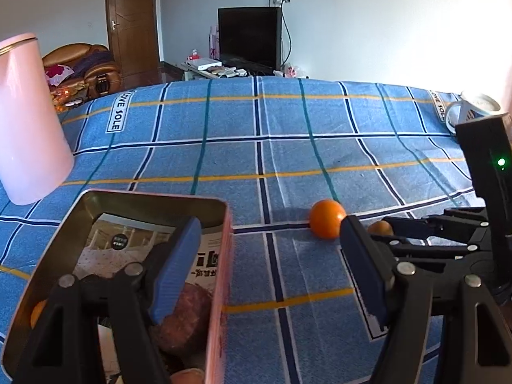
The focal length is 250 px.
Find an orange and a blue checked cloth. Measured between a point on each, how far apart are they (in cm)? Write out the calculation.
Orange: pixel (327, 213), depth ≈ 20.9 cm
Blue checked cloth: pixel (270, 146), depth ≈ 34.5 cm
Gap in the image plane ≈ 8.0 cm
Depth gap = 34.5 - 20.9 = 13.6 cm
Distance = sqrt(gap in the image plane^2 + depth gap^2) = sqrt(8.0^2 + 13.6^2) = 15.8 cm
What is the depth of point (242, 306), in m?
0.16
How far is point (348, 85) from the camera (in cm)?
42.6
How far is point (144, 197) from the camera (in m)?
0.20
